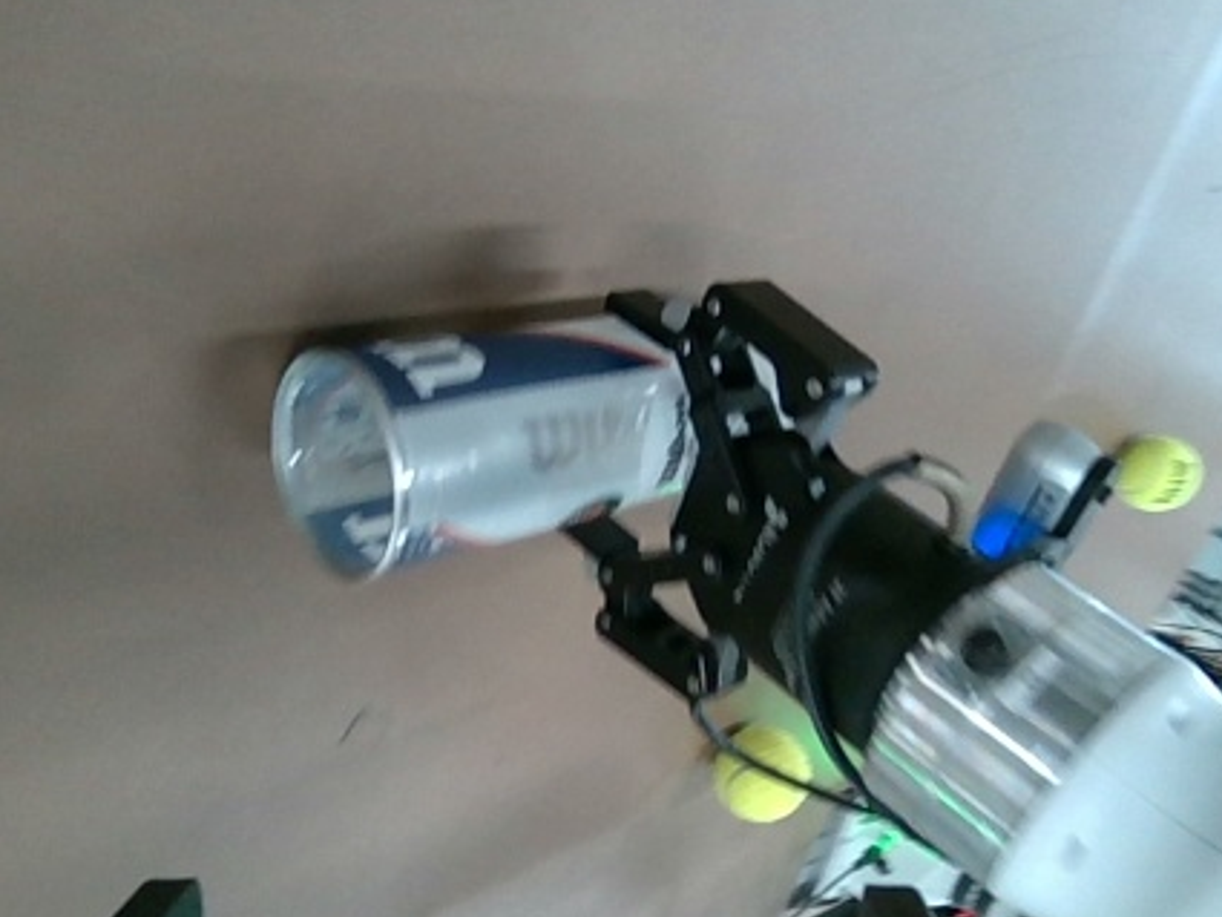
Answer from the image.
What's the z-distance of the can @ [475, 447] from the camera? Report lengths in centimetres. Round it. I'd estimate 35 cm.
What's the grasp width for the can @ [475, 447]? Report lengths in centimetres. Round it. Around 7 cm across.
Tell me how long the can @ [475, 447] is, end to end. Report lengths in centimetres. Round it. Roughly 15 cm.
